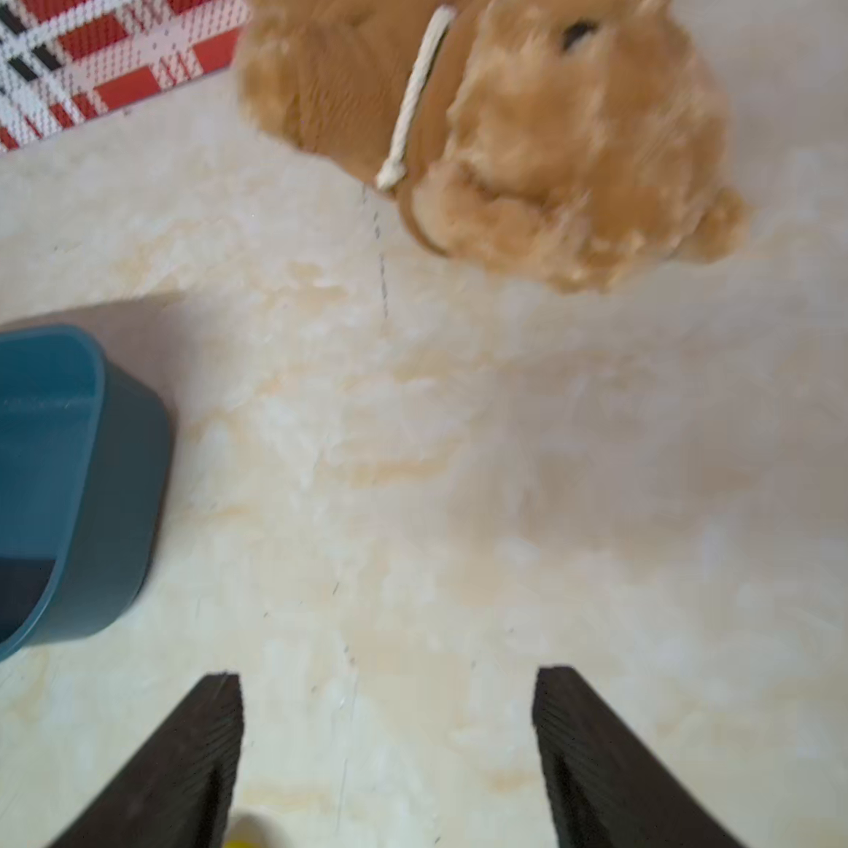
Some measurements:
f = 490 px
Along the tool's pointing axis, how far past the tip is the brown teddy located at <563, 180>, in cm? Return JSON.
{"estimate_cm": 12.2}
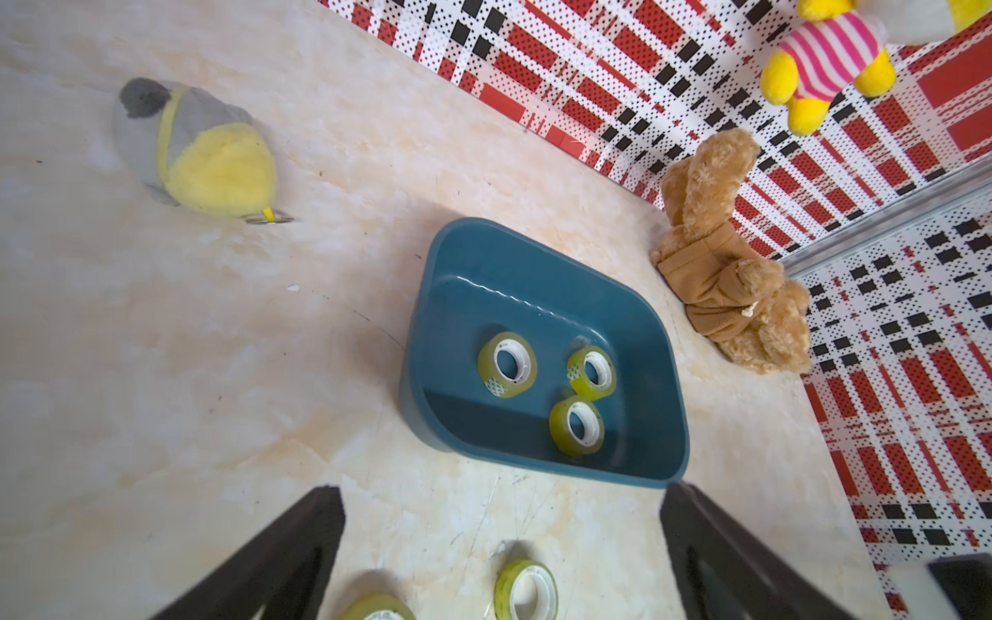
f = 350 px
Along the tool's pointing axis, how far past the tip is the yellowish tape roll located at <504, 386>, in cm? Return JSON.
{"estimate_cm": 15.5}
